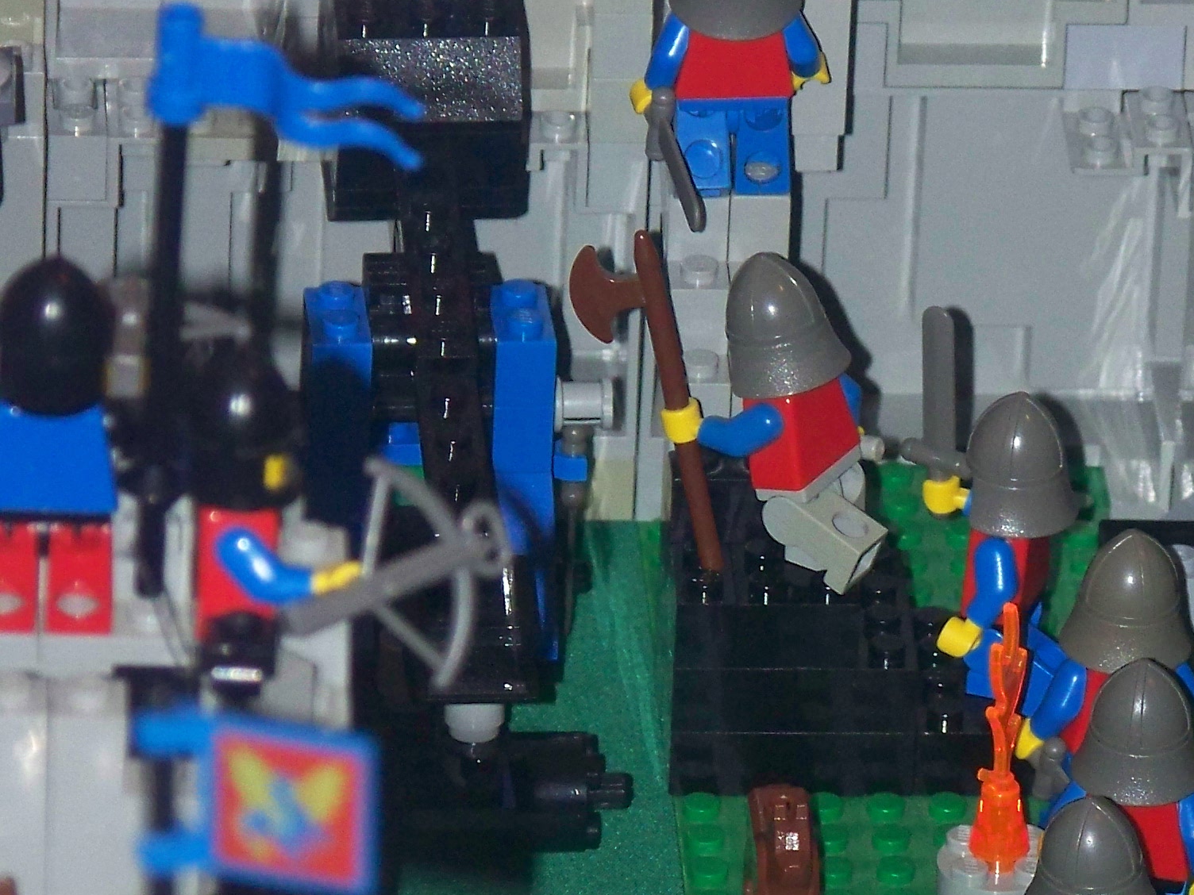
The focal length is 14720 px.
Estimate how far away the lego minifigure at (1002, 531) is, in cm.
191.5
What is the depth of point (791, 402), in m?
1.893
